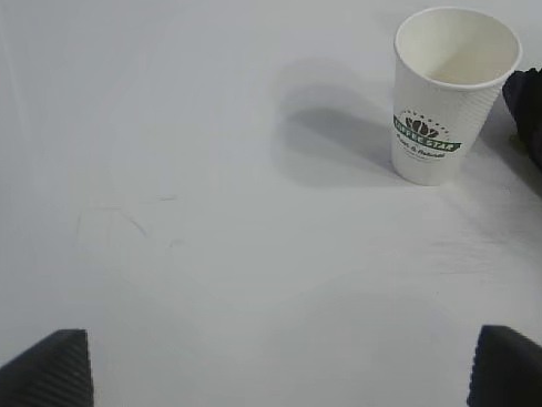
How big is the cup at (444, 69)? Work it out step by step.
True size ≈ 12.9 cm
Edge pixels: (392, 162), (477, 11)
Size in pixels = √((477 - 392)² + (162 - 11)²) = 173 px
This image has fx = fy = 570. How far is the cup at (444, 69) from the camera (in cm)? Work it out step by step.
Distance = focal length · true size / size in pixels = 570 · 12.9 / 173 = 42.5 cm
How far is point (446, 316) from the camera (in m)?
0.413
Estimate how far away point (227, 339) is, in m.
0.406
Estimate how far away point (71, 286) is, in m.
0.434
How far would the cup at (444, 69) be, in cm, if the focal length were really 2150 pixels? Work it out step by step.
Distance = focal length · true size / size in pixels = 2150 · 12.9 / 173 = 160.3 cm
